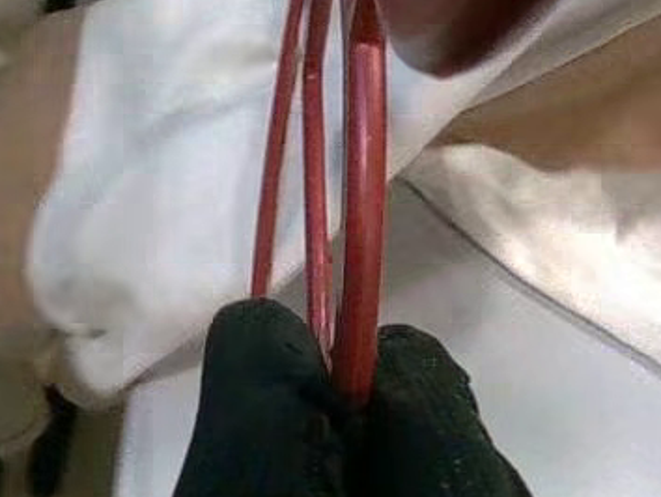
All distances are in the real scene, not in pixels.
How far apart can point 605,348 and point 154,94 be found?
178mm

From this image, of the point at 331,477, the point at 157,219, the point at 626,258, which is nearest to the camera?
the point at 331,477

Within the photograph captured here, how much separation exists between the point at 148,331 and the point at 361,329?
0.146 m

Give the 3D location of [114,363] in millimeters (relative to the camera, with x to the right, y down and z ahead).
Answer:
(-63, 34, 214)

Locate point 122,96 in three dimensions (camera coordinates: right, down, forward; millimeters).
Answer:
(-66, -47, 235)

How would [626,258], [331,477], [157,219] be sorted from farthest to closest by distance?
[626,258]
[157,219]
[331,477]

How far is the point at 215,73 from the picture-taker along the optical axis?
0.735ft

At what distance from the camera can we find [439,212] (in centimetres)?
29.2

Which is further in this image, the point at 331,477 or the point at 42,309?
the point at 42,309

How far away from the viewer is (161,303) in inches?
8.18

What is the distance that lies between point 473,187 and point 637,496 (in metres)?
0.117

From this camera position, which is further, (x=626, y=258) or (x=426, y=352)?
(x=626, y=258)

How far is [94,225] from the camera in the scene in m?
0.218

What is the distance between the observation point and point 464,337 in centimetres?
26.2

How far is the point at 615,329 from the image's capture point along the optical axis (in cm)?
27.7

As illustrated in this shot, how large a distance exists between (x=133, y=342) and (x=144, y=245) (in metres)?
0.028

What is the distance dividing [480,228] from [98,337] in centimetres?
14.2

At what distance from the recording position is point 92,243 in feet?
0.713

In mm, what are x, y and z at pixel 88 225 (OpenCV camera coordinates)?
(-72, -7, 219)

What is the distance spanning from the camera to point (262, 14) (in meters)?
0.224

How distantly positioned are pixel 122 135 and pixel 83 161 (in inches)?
0.63

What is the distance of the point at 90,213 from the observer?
22.0cm

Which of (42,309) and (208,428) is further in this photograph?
(42,309)
